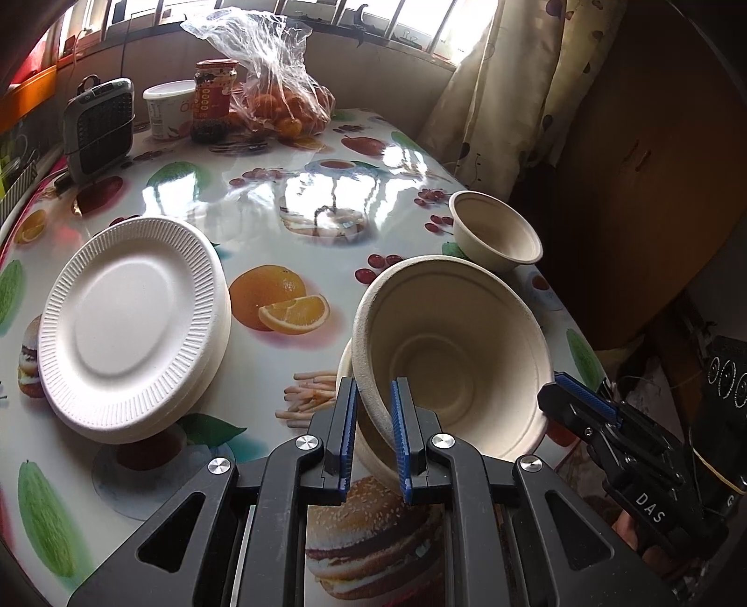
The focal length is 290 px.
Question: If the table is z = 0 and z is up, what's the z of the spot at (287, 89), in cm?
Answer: 8.0cm

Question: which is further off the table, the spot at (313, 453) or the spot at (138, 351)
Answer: the spot at (313, 453)

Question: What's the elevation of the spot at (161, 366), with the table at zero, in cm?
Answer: 1.8cm

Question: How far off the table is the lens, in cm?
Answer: 18.5cm

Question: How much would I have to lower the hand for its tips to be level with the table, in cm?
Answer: 6.5cm

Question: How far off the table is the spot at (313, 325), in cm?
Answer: 0.0cm

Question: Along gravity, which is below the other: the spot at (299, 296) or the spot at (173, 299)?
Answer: the spot at (299, 296)

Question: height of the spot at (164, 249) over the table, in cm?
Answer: 2.8cm

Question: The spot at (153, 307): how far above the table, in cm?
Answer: 1.9cm

